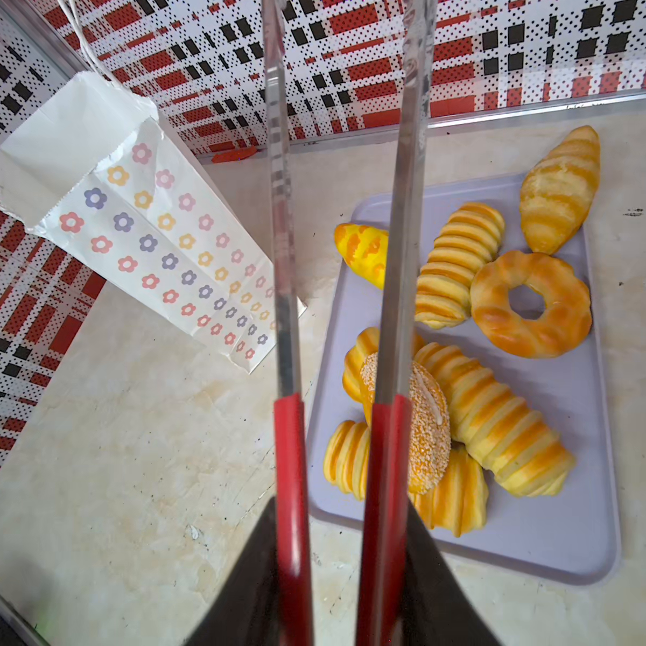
Input: Suppose the picture is mirrored left-to-right. Is the sesame bun then to the right or left of the croissant?
Output: right
Input: As the camera sees it, on which side, right or left, is the sesame bun free to be touched without a sideways swipe also catching the croissant?
Output: left
Input: To tow the lilac tray at pixel [559, 537] toward the nearer side edge of the picture, do you pull it left?
Output: no
